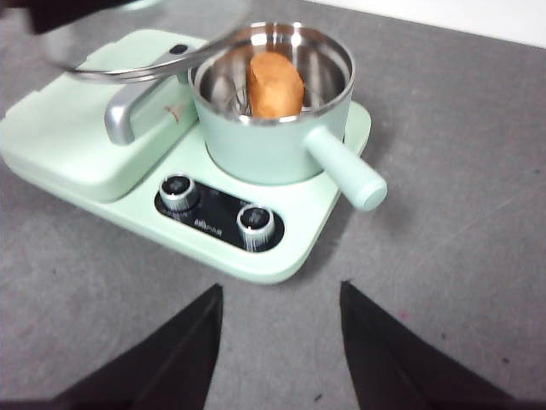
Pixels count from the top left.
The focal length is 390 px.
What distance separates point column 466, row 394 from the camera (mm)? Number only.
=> 66
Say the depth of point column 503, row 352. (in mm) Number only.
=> 336
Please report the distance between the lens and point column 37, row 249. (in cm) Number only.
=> 41.9
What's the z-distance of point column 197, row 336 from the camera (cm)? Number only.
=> 9.5
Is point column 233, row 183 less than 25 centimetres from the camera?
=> Nope.
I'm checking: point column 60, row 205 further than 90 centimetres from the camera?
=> Nope.
